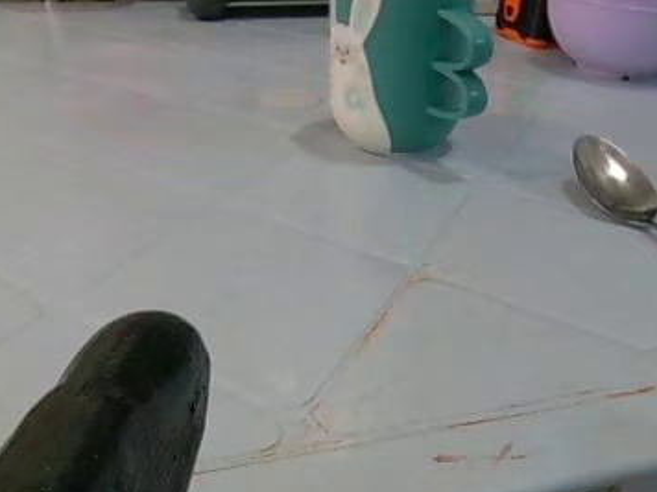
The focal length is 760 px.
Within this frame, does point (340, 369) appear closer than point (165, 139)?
Yes

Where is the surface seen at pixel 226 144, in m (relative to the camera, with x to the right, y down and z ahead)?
(-0.058, -0.057, 0.445)

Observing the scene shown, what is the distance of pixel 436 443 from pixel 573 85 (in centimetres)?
45.4

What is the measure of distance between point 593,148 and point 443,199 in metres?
0.085

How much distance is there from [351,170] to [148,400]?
341 millimetres

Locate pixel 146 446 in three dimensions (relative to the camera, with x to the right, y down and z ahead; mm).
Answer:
(-19, 21, 78)

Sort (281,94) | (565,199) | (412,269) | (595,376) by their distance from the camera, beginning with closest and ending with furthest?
(595,376) < (412,269) < (565,199) < (281,94)

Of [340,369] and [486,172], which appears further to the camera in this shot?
[486,172]

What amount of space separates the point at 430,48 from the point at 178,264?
0.173 metres

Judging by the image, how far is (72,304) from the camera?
0.286m

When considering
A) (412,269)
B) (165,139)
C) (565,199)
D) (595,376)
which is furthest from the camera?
(165,139)

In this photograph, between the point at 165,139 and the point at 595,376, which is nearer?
the point at 595,376

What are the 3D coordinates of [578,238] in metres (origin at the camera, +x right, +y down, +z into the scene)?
(0.119, -0.004, 0.349)

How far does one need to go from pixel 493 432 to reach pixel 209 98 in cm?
35.4

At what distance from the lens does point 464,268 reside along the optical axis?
1.051 feet

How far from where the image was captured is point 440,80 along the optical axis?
0.398 meters

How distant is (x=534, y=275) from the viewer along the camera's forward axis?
0.317 m

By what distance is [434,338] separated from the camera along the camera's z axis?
0.894ft

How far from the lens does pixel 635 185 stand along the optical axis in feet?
1.202

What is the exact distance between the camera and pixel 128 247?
0.328m

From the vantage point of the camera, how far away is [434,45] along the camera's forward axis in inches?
15.28

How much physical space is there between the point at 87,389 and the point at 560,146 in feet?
1.410

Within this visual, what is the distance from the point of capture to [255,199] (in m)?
0.376
